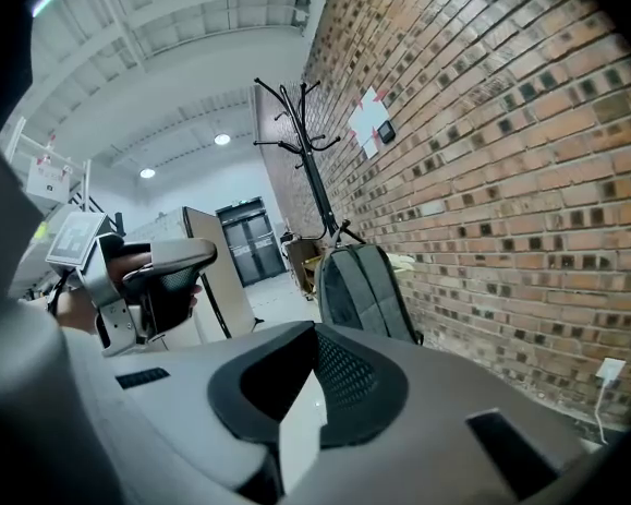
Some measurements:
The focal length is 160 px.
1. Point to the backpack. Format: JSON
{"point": [363, 287]}
